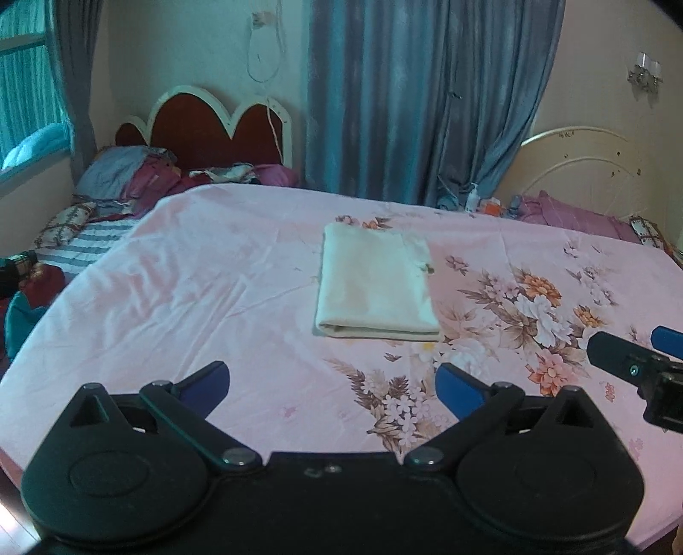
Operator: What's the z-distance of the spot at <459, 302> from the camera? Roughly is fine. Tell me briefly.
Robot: The spot at <459, 302> sits about 52 centimetres away.
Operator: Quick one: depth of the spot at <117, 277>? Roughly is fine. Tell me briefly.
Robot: It's roughly 49 centimetres from the lens.
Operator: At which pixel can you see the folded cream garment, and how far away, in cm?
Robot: <376, 284>, 50 centimetres
